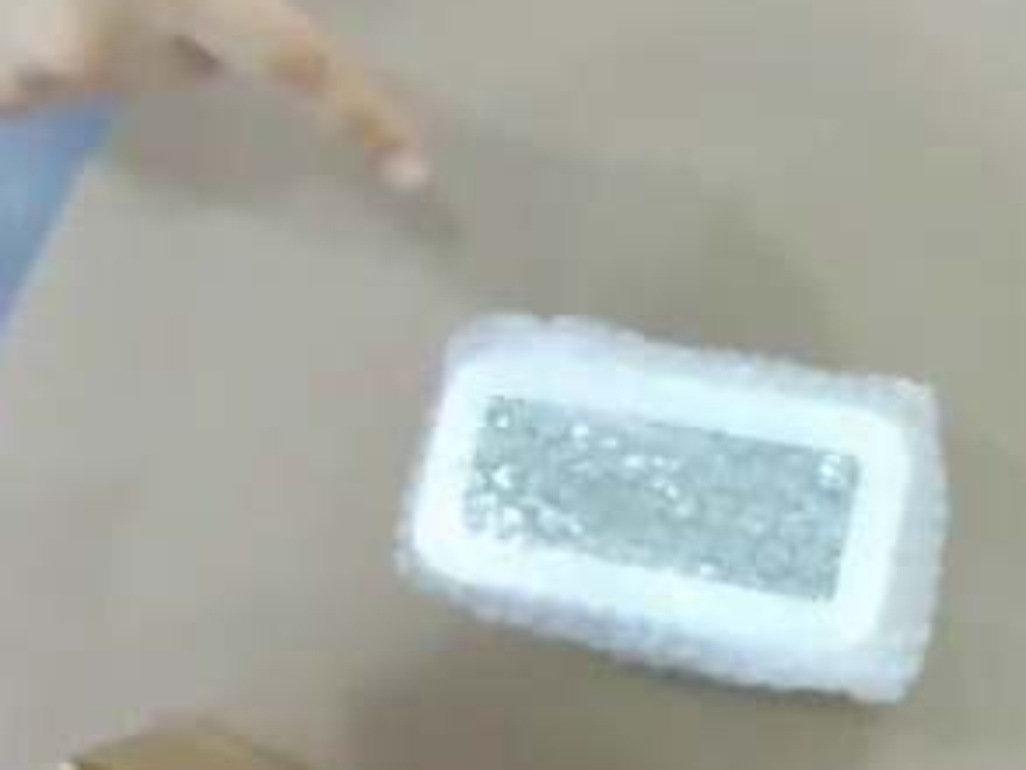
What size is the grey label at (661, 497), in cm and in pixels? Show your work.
Actual size ≈ 10.6 cm
Edge pixels: (471, 464), (844, 530)
Apparent size = sqrt((844 - 471)^2 + (530 - 464)^2) = 379 px
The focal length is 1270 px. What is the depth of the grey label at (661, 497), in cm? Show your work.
Distance from the camera = focal length * actual size / apparent size = 1270 * 10.6 / 379 = 35.5 cm
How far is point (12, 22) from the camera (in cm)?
24.1
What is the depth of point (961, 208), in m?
0.41
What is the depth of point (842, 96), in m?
0.41
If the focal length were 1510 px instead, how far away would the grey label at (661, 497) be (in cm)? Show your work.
Distance from the camera = focal length * actual size / apparent size = 1510 * 10.6 / 379 = 42.2 cm
